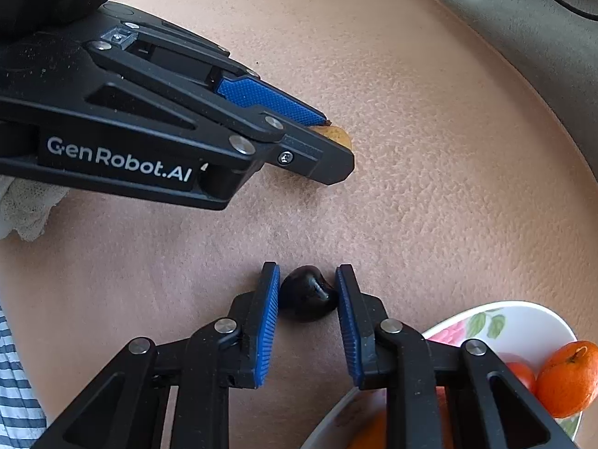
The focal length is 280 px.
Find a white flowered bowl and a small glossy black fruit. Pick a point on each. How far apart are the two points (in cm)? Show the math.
White flowered bowl: at (508, 310), depth: about 9.3 cm
Small glossy black fruit: at (308, 298), depth: about 10.8 cm
Offset in the image plane: about 8.8 cm
Depth offset = 10.8 - 9.3 = 1.5 cm
Total distance = sqrt(offset in the image plane^2 + depth offset^2) = sqrt(8.8^2 + 1.5^2) = 8.9 cm
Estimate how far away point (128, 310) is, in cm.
11.1
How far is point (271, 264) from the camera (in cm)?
11.8
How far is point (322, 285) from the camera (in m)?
0.110
